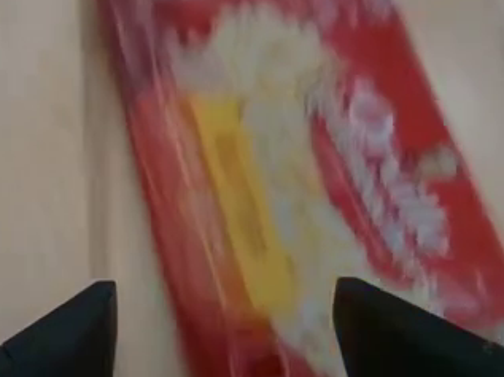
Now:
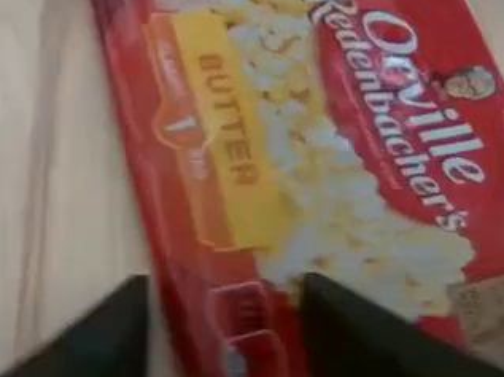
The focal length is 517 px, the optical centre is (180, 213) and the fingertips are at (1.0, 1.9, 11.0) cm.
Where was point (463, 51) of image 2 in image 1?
[430, 135]
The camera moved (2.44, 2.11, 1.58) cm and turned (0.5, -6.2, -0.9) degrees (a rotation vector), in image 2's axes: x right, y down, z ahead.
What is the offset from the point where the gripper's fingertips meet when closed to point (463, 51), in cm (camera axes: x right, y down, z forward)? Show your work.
In image 1: (430, 135)
Lens distortion: small
Corrected for the turn = (430, 135) rotated by (-0.5, 6.2, 0.9) degrees = (504, 140)
Parallax in y = 140 - 51 = 89 px
Pixels from centre = 140 - 213 = -73 px
Depth = (focal length × move down - pixels from centre × move ahead) / parallax = (517 × 2.11 - (-73) × 1.58) / 89 = (1090.87 - (-115.34)) / 89 = 1206.21 / 89 = 13.6 cm
Right of the camera = (x - centre x) × depth / focal length = (463 - 180) × 13.6 / 517 = 7.4 cm
Down from the camera = (y - centre y) × depth / focal length = (51 - 213) × 13.6 / 517 = -4.3 cm
From the fingertips = (right, down, depth) - fingertips = (7.4, -4.3, 13.6) - (1.0, 1.9, 11.0) = (6.4, -6.2, 2.6) cm
Between the fingers? no
